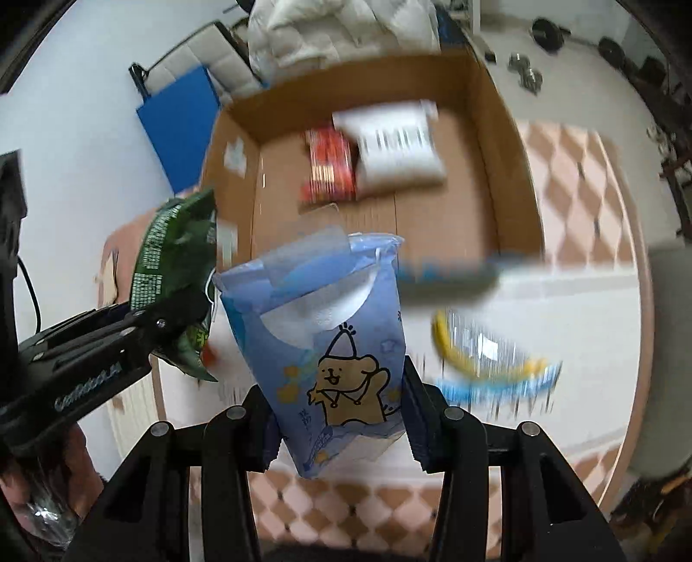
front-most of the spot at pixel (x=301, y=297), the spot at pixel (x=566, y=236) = the spot at pixel (x=301, y=297)
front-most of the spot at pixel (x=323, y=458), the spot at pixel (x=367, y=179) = the spot at pixel (x=323, y=458)
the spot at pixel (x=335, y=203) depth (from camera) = 33.0 cm
